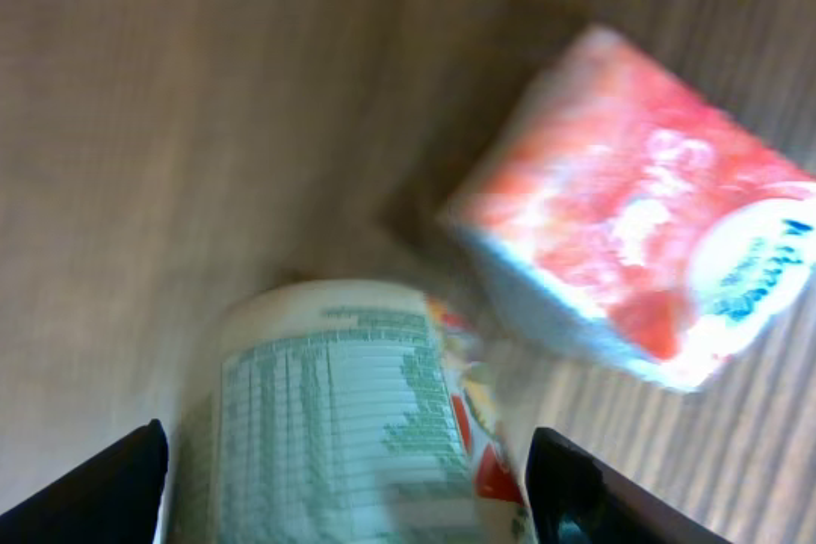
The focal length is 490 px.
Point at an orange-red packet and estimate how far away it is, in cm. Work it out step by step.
Position in the image: (647, 227)
Edge pixels: (505, 136), (765, 324)
Size in pixels = √((765 − 505)² + (324 − 136)²) = 321 px
True size ≈ 7.6 cm
Distance = focal length × true size ÷ size in pixels = 490 × 7.6 ÷ 321 = 11.6 cm
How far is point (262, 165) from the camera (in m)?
0.142
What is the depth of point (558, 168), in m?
0.115
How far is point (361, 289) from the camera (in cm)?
8.8
